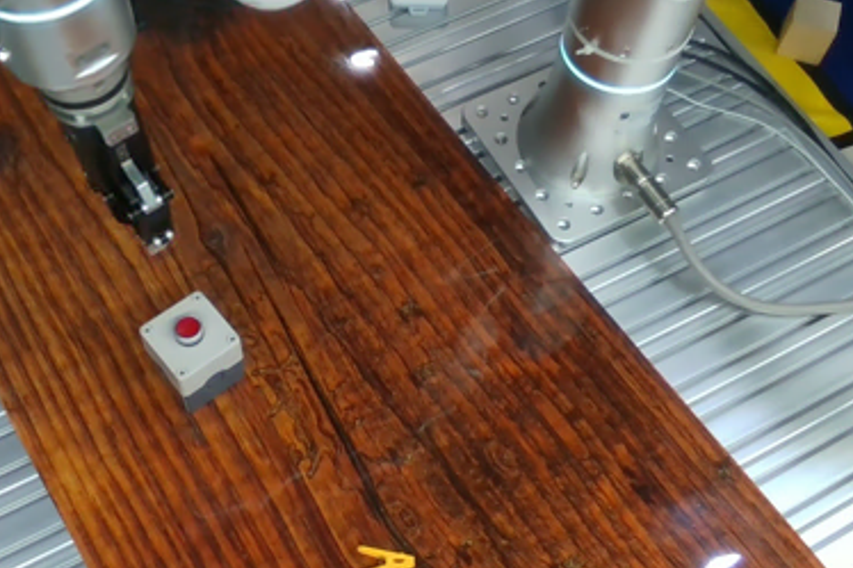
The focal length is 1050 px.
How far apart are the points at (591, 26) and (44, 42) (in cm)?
56.4
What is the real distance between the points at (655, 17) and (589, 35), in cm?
7.5
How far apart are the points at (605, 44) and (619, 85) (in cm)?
5.3
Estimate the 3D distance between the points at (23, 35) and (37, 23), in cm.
1.4
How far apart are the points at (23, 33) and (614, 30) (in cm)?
57.6
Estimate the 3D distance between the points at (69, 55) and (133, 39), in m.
0.059
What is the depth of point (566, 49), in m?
1.095
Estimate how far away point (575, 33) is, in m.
1.063
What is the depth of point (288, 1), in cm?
64.5
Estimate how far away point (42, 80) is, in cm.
73.2
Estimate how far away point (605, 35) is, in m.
1.025
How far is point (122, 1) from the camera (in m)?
0.721
